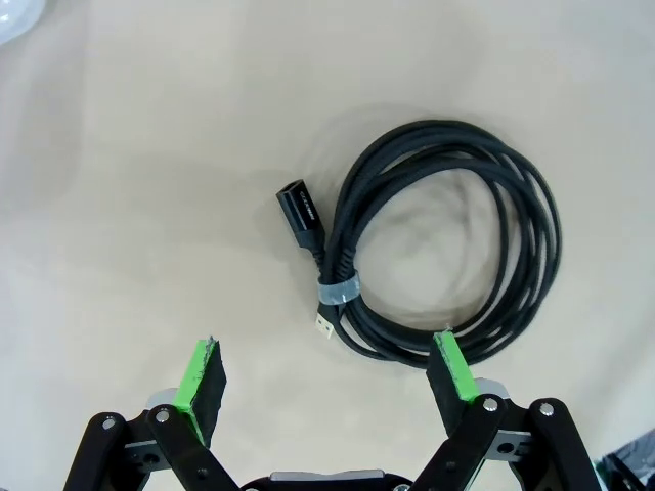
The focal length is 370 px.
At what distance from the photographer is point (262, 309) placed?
0.199 metres

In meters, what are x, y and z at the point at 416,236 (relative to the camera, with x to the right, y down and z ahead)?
(0.049, -0.008, 0.198)

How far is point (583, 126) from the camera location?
0.192 m

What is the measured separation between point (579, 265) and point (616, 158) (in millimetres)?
84

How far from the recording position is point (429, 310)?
0.695 feet

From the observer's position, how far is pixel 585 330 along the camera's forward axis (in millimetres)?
238

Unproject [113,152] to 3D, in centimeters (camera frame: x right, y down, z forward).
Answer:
(-11.1, -5.1, 16.6)

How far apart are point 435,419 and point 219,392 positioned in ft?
0.579

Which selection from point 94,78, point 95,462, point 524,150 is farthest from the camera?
point 524,150

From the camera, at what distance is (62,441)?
0.213m

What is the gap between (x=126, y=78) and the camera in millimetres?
156

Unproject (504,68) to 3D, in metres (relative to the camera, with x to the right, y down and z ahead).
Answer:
(0.101, -0.105, 0.177)

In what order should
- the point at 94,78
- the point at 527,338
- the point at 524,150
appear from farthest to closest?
1. the point at 527,338
2. the point at 524,150
3. the point at 94,78

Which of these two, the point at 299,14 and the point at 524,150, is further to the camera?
the point at 524,150

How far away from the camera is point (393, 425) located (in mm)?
235

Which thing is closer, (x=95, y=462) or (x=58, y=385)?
(x=95, y=462)

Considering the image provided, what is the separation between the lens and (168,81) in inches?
6.30

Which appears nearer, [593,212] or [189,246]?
[189,246]

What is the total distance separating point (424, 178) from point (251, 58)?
0.355 ft

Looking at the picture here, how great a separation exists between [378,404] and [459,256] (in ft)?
0.358

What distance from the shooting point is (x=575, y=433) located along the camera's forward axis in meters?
0.076

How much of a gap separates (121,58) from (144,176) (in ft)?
0.214

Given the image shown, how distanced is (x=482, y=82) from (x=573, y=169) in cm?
8.7
